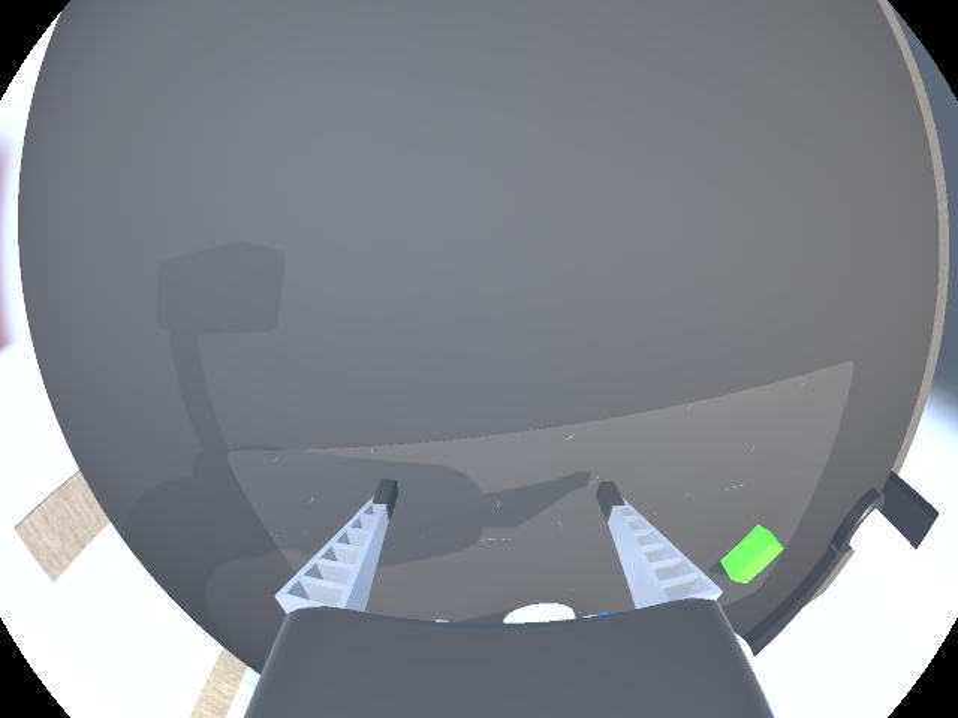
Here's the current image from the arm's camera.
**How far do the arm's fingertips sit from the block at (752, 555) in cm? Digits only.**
20.8

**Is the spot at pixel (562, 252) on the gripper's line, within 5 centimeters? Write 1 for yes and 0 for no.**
0

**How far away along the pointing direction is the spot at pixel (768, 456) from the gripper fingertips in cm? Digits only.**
1.1

